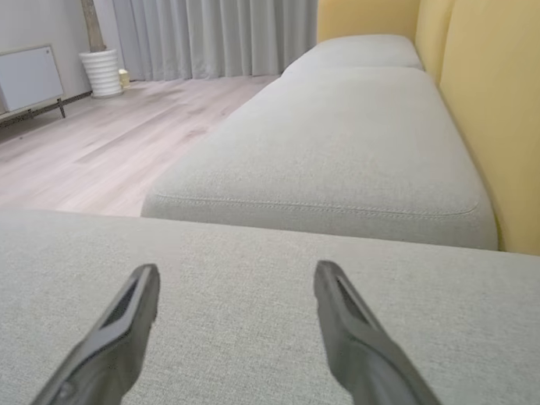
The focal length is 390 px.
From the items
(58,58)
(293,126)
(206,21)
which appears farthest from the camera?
(206,21)

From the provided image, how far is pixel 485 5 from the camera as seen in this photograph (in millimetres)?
910

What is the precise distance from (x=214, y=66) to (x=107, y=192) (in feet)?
8.924

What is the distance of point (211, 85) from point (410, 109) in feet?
9.445

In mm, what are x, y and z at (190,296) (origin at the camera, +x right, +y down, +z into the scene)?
(-69, 80, 319)

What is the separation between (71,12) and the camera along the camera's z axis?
325.4cm

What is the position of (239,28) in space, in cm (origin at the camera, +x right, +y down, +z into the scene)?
(-29.5, -160.2, 372.1)

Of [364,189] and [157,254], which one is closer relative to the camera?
[157,254]

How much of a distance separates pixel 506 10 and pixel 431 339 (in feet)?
2.335

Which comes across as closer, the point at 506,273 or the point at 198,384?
the point at 198,384

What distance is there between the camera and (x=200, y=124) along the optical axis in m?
2.348

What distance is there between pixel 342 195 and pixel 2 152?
2.303m

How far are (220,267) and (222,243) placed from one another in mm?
51

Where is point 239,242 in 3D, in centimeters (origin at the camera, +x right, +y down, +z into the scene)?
(-3.4, 4.4, 41.5)

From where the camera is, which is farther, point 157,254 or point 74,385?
point 157,254

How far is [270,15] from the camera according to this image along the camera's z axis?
3.612m

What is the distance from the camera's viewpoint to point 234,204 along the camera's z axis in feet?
1.983

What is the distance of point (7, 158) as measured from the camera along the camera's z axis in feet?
6.627

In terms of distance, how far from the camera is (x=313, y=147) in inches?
27.45

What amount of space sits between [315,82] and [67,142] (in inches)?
64.57

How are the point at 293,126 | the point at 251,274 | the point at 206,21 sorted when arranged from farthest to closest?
1. the point at 206,21
2. the point at 293,126
3. the point at 251,274

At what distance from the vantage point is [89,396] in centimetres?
6.2

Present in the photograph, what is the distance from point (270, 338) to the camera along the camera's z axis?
0.889 ft
